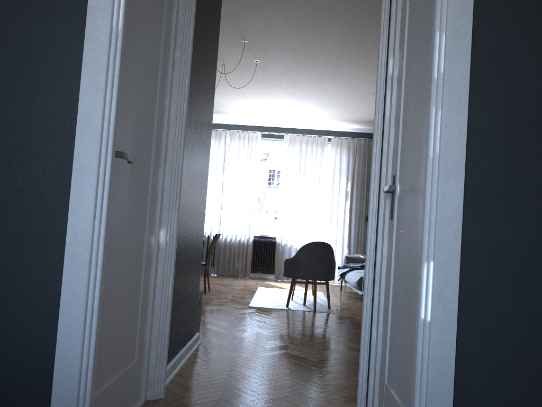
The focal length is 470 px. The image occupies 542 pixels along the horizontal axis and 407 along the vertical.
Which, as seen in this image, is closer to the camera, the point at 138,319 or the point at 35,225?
the point at 35,225

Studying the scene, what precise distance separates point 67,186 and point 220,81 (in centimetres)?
564

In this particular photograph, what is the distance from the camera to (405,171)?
204cm

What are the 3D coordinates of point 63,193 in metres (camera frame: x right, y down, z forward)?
(-0.64, -0.05, 1.45)

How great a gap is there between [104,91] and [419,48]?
126cm

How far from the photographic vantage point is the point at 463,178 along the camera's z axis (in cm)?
138

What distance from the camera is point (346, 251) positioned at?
8808 millimetres

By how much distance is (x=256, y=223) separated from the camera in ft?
29.8

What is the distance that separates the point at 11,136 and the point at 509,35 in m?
1.57

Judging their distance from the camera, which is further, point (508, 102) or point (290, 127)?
point (290, 127)

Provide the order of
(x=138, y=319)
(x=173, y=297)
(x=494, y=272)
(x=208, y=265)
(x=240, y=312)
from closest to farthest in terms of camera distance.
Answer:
(x=494, y=272), (x=138, y=319), (x=173, y=297), (x=240, y=312), (x=208, y=265)

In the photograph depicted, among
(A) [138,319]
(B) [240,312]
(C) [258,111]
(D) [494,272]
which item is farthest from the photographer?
(C) [258,111]

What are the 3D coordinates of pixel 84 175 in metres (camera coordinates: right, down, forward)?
(-0.57, -0.11, 1.42)

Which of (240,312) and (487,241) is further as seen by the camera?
(240,312)

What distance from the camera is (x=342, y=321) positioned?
491cm

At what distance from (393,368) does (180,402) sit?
105cm

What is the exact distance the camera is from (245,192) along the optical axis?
351 inches

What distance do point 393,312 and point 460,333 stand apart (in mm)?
688

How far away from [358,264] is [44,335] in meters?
6.21

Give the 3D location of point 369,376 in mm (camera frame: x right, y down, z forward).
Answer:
(478, 805, 2285)

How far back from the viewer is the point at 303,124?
29.8 ft

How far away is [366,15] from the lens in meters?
4.49

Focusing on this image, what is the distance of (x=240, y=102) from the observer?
7793 mm
